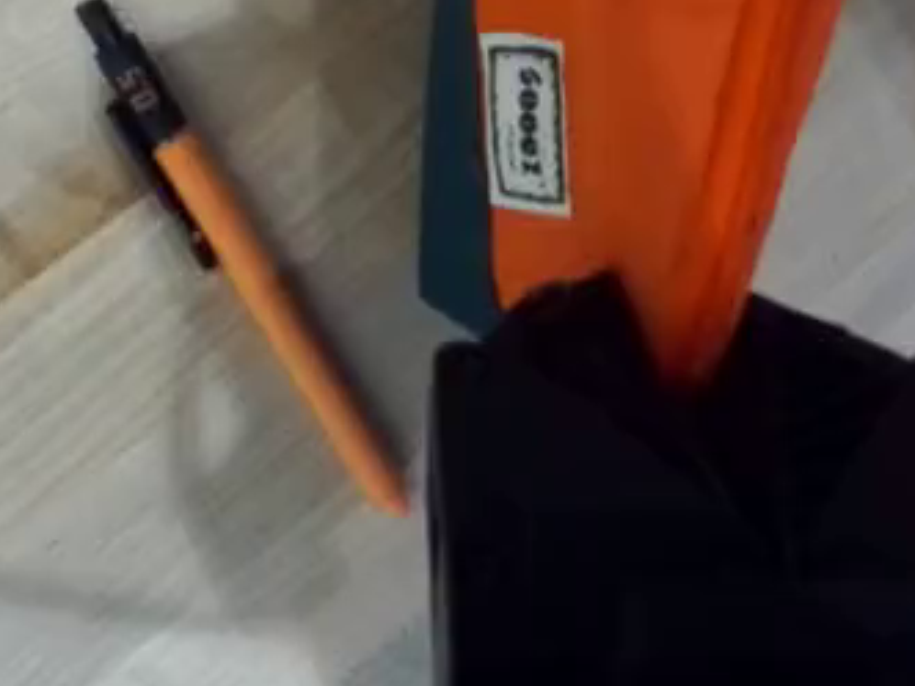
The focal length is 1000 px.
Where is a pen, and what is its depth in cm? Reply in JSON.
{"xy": [150, 119], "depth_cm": 21.7}
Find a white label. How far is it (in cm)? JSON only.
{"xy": [516, 128], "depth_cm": 20.7}
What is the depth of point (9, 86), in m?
0.217
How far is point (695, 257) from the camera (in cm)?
16.8
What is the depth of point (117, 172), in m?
0.226
